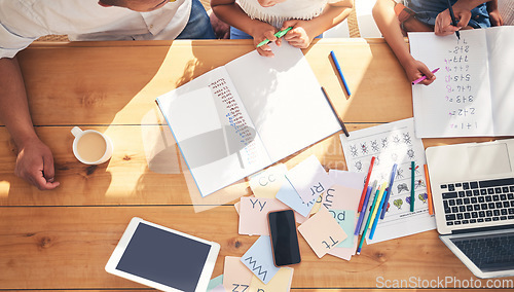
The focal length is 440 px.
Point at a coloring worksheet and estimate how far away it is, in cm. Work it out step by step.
Pixel: (386, 157)
Edge pixels: (376, 126), (412, 233)
Apparent size = √((412 − 376)² + (233 − 126)²) = 113 px
Actual size ≈ 30.3 cm
Distance = focal length × actual size / apparent size = 440 × 30.3 / 113 = 118.0 cm
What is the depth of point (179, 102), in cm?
119.3
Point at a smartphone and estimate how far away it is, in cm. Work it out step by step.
Pixel: (284, 238)
Edge pixels: (280, 211), (288, 264)
Apparent size = √((288 − 280)² + (264 − 211)²) = 54 px
Actual size ≈ 13.9 cm
Distance = focal length × actual size / apparent size = 440 × 13.9 / 54 = 113.3 cm
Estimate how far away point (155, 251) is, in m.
1.075
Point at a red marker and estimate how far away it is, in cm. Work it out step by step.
Pixel: (366, 184)
Edge pixels: (359, 212), (373, 156)
Apparent size = √((373 − 359)² + (212 − 156)²) = 58 px
Actual size ≈ 15.0 cm
Distance = focal length × actual size / apparent size = 440 × 15.0 / 58 = 113.8 cm
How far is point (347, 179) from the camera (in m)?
1.155
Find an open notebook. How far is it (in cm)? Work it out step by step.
Pixel: (247, 116)
Edge pixels: (179, 143), (319, 87)
Apparent size = √((319 − 179)² + (143 − 87)²) = 151 px
Actual size ≈ 41.0 cm
Distance = focal length × actual size / apparent size = 440 × 41.0 / 151 = 119.5 cm
